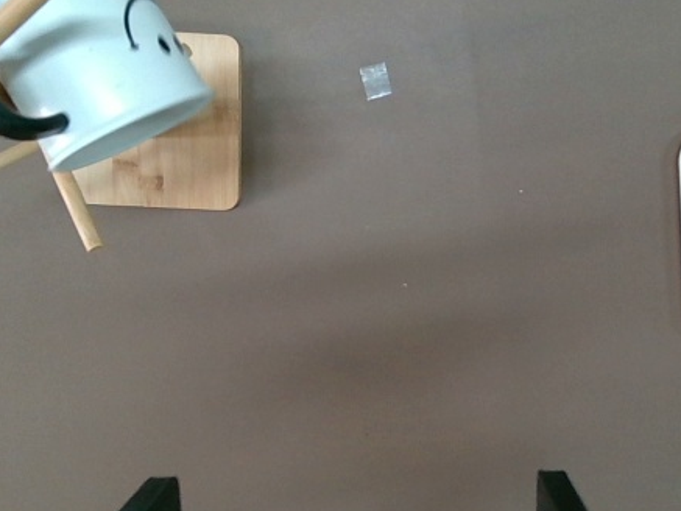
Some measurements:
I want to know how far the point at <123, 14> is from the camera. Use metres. 0.293 m.
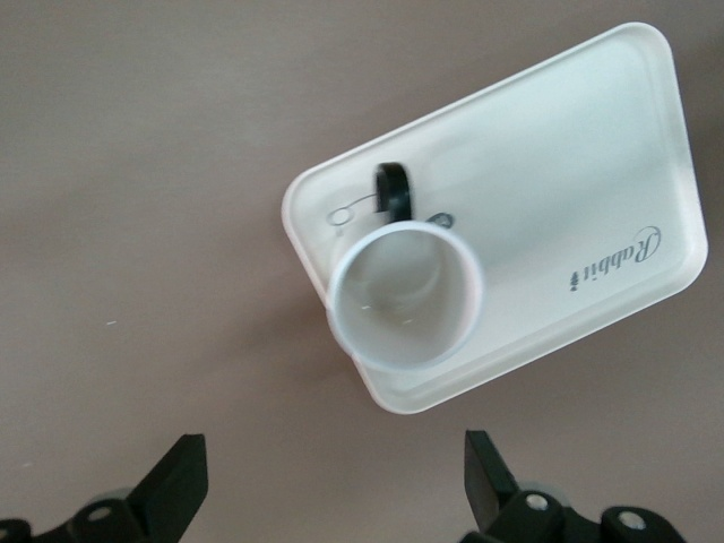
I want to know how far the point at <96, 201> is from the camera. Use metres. 0.309 m.
